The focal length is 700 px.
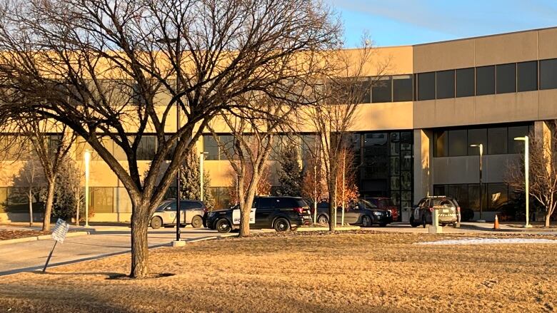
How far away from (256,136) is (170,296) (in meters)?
12.6

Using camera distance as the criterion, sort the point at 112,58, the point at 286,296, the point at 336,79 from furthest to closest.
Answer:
the point at 336,79 → the point at 112,58 → the point at 286,296

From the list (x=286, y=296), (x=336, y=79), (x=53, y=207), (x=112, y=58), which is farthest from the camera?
(x=53, y=207)

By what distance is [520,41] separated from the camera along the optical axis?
156ft

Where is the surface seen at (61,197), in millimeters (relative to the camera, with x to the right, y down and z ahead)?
(-16668, 3175, 53281)

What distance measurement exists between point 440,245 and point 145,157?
1520 inches

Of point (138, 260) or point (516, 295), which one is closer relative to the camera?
point (516, 295)

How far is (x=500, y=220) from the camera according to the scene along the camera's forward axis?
158 feet

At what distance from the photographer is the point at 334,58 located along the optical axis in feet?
104

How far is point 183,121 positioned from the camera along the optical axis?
43.1 m

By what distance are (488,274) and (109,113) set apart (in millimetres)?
8359

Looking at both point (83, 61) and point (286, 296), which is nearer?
point (286, 296)

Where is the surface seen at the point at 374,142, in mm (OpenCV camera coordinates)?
(7505, -1060, 54312)

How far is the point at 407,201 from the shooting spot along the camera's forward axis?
53.4 meters

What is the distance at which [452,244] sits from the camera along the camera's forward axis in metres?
21.5

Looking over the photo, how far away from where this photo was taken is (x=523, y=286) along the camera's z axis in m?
12.3

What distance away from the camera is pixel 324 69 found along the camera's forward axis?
16.1m

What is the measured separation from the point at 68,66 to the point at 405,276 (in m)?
7.83

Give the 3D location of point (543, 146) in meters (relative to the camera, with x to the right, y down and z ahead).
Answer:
(15.34, -0.58, 40.31)

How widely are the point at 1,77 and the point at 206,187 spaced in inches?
1602

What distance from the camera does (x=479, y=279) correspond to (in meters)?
13.2

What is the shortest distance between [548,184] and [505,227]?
11.6 ft

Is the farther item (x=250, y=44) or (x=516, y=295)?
(x=250, y=44)
